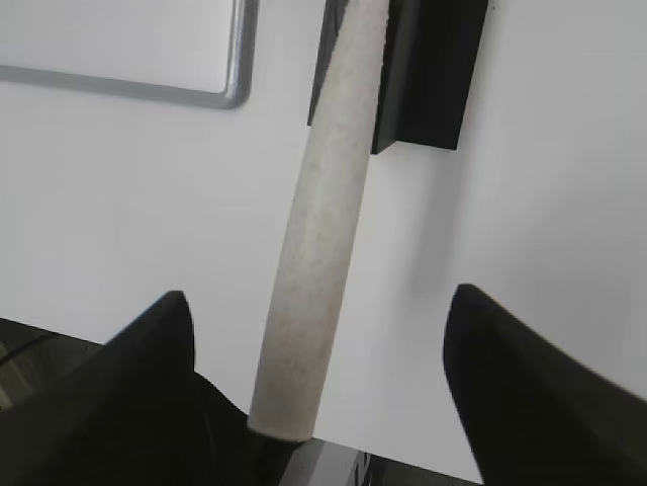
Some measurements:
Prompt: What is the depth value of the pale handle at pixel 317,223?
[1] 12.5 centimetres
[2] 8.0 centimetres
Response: [1] 12.5 centimetres

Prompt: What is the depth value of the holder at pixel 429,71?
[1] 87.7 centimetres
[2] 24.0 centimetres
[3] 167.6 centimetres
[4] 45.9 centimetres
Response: [2] 24.0 centimetres

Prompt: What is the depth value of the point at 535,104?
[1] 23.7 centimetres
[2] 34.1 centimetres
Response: [1] 23.7 centimetres

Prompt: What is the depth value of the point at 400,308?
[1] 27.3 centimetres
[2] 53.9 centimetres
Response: [1] 27.3 centimetres

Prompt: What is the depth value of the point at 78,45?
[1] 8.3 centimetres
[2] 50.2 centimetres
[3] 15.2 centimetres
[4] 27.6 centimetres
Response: [4] 27.6 centimetres

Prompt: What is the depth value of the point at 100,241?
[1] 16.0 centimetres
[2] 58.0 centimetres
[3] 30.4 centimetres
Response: [3] 30.4 centimetres

